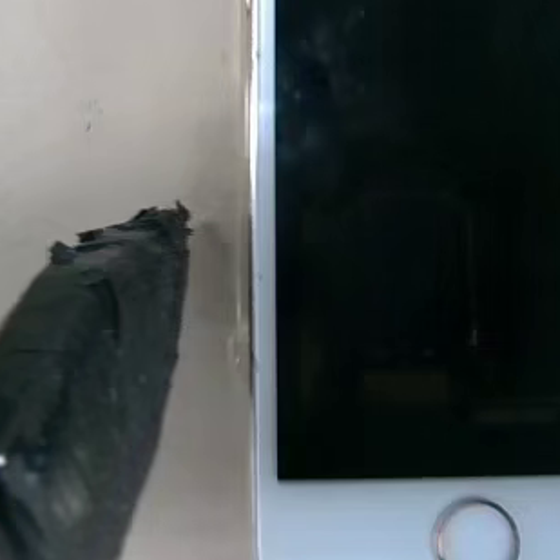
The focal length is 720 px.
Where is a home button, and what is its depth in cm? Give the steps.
Location: (475, 537)
Edges: (434, 541), (519, 541)
Size in pixels = 519 - 434 = 85 px
True size: about 1.0 cm
Distance = focal length * true size / size in pixels = 720 * 1.0 / 85 = 8.5 cm
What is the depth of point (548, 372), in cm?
8.7
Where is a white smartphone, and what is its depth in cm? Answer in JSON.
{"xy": [470, 361], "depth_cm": 8.8}
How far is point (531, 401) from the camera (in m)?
0.09
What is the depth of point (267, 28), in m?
0.09
